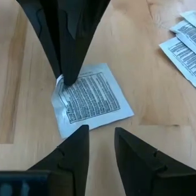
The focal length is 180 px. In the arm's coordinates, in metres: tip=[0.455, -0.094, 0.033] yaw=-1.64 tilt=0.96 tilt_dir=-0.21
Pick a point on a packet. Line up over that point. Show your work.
Packet: at (89, 99)
Going straight down, the gripper lands at: (95, 142)
Offset right in the picture ≈ -0.004 m
Offset up in the picture ≈ 0.033 m
Picture right, in the arm's axes = (cos(yaw), sin(yaw)) = (cos(-1.64), sin(-1.64)) = (-0.069, -0.998)
Picture up, in the arm's axes = (-sin(yaw), cos(yaw)) = (0.998, -0.069)
Move = offset right × picture right + offset up × picture up = -0.004 × (-0.069, -0.998) + 0.033 × (0.998, -0.069) = (0.033, 0.002) m
Target = tip + move = (0.455, -0.094) + (0.033, 0.002) = (0.488, -0.092) m
Length of the move = √(0.033² + 0.002²) = 0.033 m
Already lined up (within 0.02 m)? 0.033 ≥ 0.02, so no
